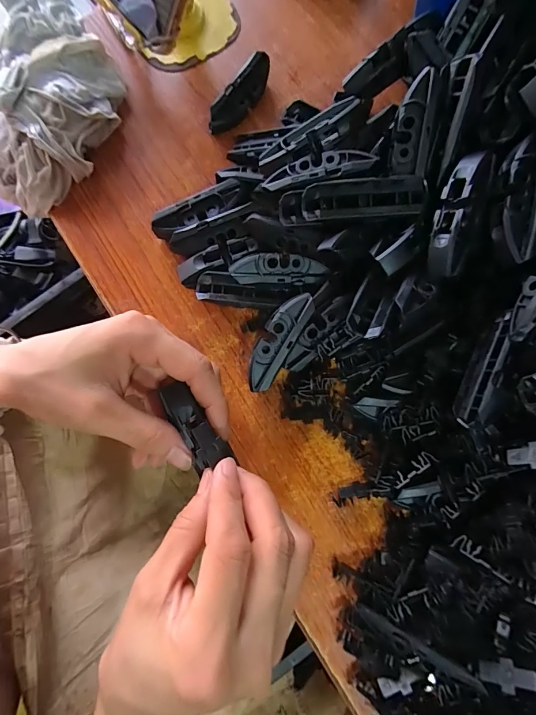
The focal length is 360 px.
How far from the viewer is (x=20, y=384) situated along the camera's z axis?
174 millimetres

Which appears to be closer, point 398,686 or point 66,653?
point 398,686

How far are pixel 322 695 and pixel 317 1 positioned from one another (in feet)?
3.266

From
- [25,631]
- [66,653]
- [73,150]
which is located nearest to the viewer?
[73,150]

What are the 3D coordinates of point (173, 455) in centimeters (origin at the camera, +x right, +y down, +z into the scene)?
(-4.9, 5.1, 19.0)

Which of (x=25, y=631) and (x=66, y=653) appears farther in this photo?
(x=66, y=653)

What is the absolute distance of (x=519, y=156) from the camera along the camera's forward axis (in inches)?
7.65

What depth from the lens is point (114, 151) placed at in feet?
0.961

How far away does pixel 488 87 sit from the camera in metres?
0.219

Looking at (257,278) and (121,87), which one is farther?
(121,87)

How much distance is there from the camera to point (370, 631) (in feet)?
0.702

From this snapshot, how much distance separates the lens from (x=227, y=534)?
0.488ft

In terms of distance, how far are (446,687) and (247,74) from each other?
1.391 feet

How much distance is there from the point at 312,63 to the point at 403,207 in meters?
0.194

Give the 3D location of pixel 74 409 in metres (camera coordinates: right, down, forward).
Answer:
(-0.091, 0.024, 0.172)

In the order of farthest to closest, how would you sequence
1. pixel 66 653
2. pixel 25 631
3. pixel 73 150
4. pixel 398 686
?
pixel 66 653, pixel 25 631, pixel 73 150, pixel 398 686

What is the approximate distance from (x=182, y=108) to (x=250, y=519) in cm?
31.6

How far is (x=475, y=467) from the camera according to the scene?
0.667 ft

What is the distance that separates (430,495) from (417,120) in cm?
22.4

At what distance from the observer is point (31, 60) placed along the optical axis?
27.1cm

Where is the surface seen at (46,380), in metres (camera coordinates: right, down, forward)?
(-0.105, 0.011, 0.172)

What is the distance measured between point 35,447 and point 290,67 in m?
0.463

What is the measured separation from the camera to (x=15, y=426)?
0.409 metres
